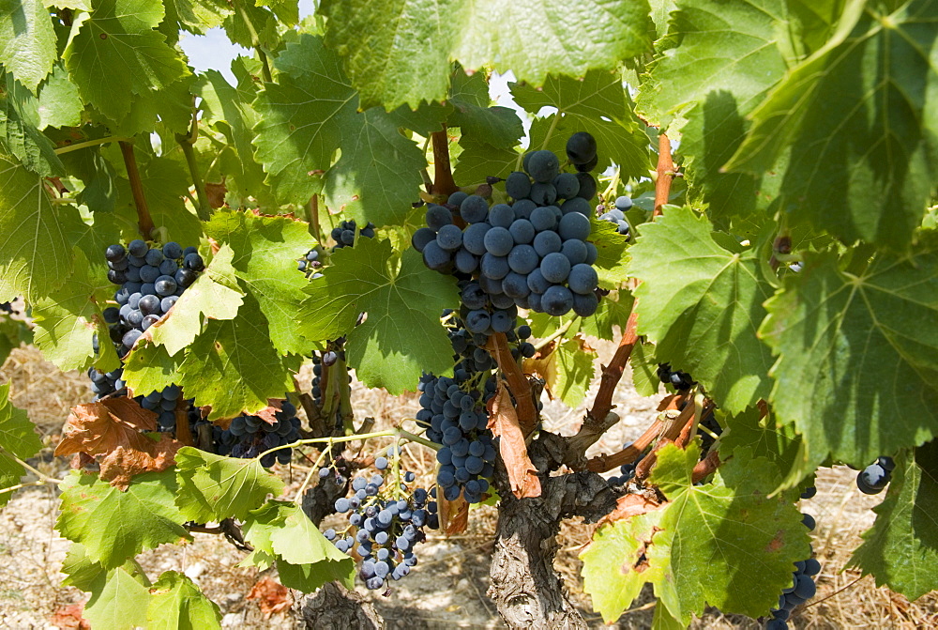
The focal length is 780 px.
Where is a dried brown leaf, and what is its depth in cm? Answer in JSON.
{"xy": [512, 445], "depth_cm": 53.9}
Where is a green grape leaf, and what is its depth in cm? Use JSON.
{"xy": [703, 306], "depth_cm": 44.9}
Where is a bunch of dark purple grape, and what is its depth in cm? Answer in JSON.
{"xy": [520, 241], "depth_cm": 42.8}
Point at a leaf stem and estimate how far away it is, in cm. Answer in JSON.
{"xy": [195, 171], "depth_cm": 68.8}
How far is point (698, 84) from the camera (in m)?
0.418
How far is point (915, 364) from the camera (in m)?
0.368
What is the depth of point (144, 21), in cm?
53.6
